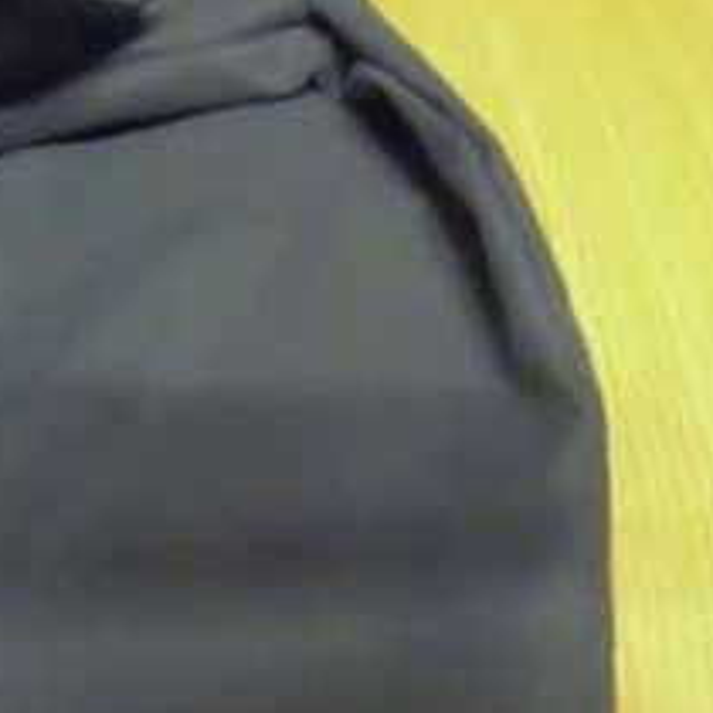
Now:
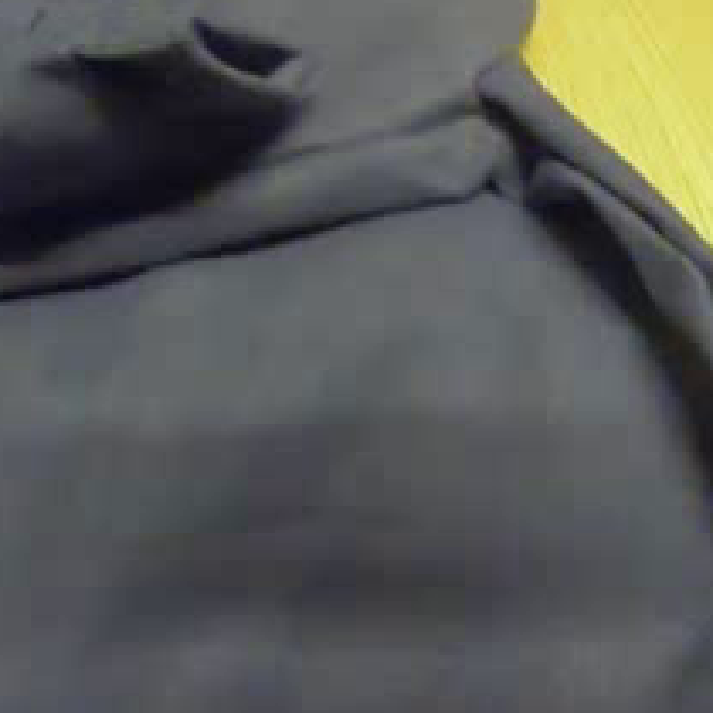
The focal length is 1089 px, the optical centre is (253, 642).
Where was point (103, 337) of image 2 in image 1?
out of view
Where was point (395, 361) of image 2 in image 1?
[206, 225]
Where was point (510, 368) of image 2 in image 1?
[307, 230]
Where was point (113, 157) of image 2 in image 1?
out of view
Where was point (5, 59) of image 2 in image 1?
out of view
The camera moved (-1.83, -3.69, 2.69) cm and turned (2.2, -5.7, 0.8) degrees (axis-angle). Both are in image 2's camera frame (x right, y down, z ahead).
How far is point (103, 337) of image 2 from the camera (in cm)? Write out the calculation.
Match in image 1: out of view, so can't triangulate
Depth by eye: about 24.5 cm
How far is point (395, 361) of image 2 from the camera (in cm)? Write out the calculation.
Match in image 1: (206, 225)
Lens distortion: too large to triangulate
Depth by eye: about 22.4 cm
